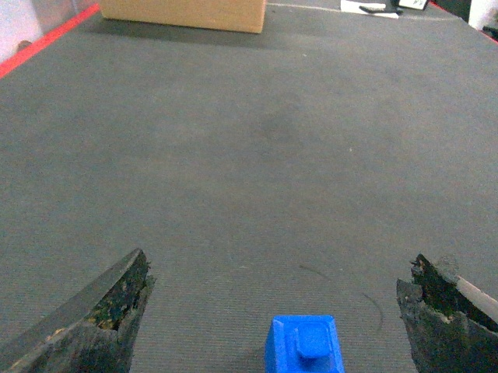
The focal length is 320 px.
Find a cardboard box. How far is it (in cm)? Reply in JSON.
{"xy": [243, 15], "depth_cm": 85.6}
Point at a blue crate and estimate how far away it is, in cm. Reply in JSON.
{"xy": [301, 342], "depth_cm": 19.9}
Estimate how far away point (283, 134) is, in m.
0.528
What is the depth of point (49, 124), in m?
0.499
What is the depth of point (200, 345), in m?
0.274
